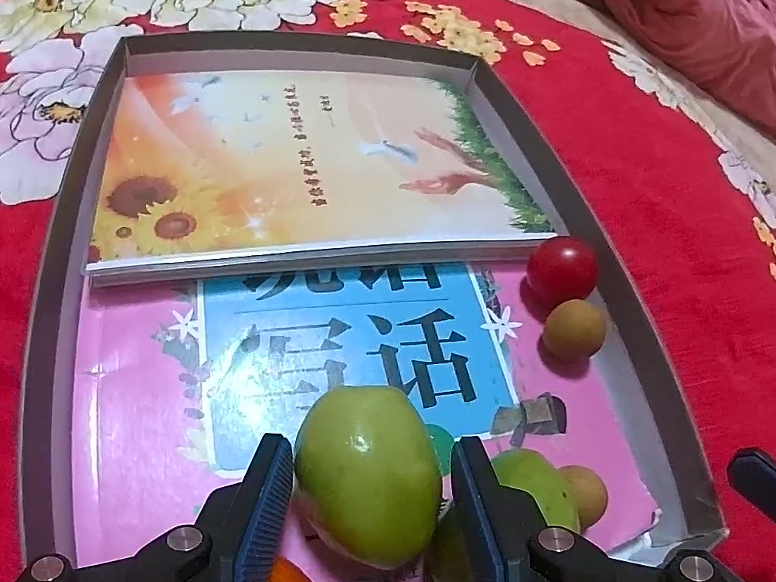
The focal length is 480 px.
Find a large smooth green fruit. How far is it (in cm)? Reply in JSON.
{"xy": [366, 460], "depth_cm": 11.2}
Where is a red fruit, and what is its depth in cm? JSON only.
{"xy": [559, 265], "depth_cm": 19.1}
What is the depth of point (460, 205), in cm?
21.3
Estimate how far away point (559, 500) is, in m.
0.12
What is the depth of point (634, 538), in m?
0.15
